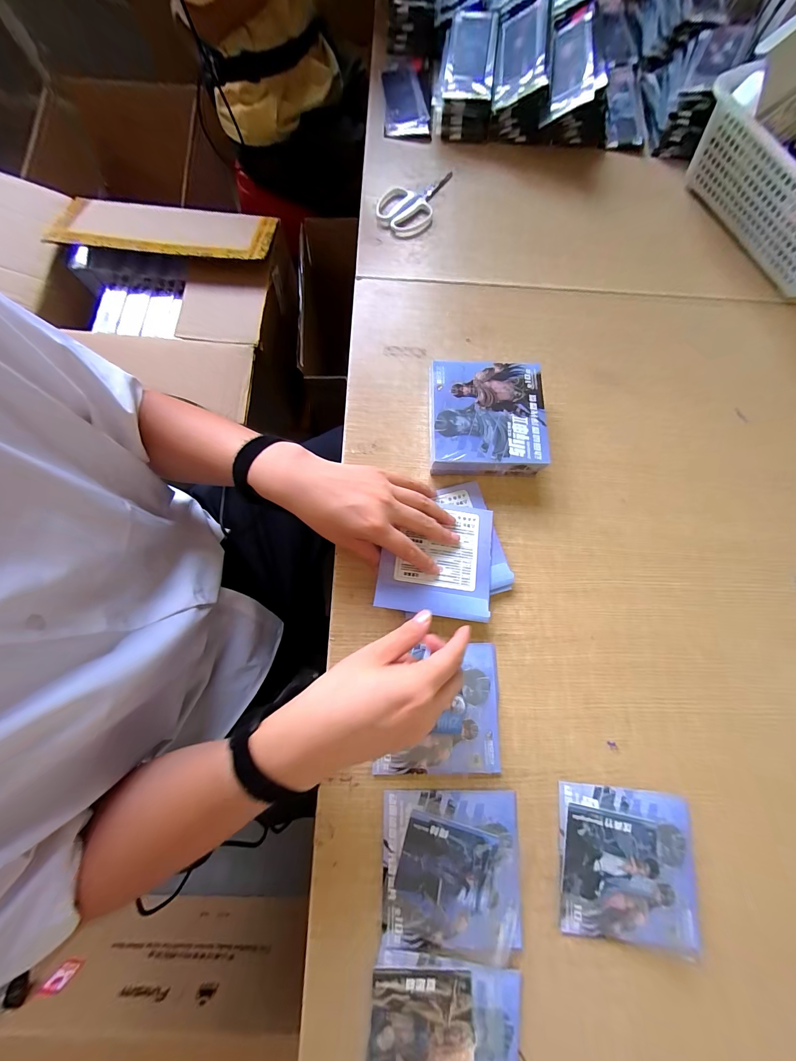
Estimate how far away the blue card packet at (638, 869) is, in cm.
34.3
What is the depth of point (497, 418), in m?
0.410
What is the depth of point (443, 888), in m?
0.331
